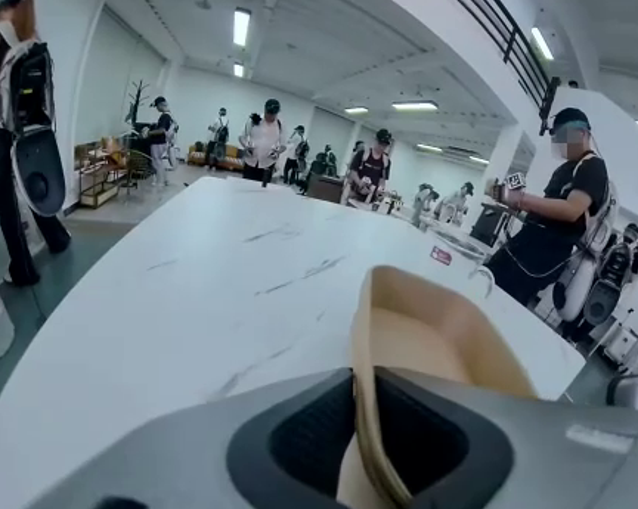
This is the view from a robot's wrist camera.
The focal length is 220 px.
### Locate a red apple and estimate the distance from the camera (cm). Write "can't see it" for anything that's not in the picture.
can't see it

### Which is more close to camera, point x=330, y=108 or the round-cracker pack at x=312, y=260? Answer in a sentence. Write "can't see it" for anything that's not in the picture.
can't see it

